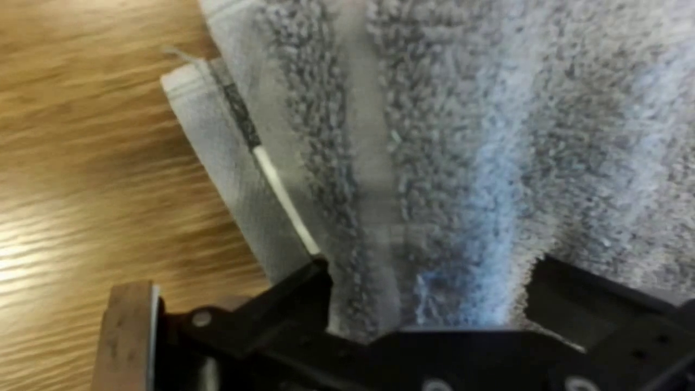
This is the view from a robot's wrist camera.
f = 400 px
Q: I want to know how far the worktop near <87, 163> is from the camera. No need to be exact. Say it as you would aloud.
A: one hundred twenty-six millimetres
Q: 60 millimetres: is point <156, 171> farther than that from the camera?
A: yes
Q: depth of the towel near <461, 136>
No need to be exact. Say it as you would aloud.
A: one hundred twenty-one millimetres
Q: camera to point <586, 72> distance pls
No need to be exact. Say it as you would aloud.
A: one hundred twenty-two millimetres
